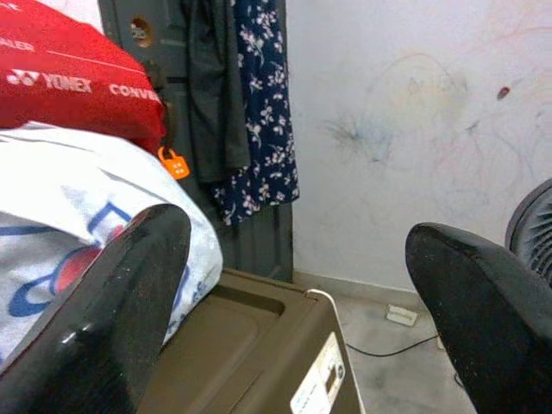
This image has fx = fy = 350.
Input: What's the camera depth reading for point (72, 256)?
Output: 9.8 inches
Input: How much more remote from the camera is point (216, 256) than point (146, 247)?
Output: 12.9 inches
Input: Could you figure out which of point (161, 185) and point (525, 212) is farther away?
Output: point (525, 212)
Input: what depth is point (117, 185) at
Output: 12.6 inches
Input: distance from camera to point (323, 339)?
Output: 13.8 inches
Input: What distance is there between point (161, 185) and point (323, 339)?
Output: 9.0 inches
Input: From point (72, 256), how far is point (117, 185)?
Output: 3.5 inches
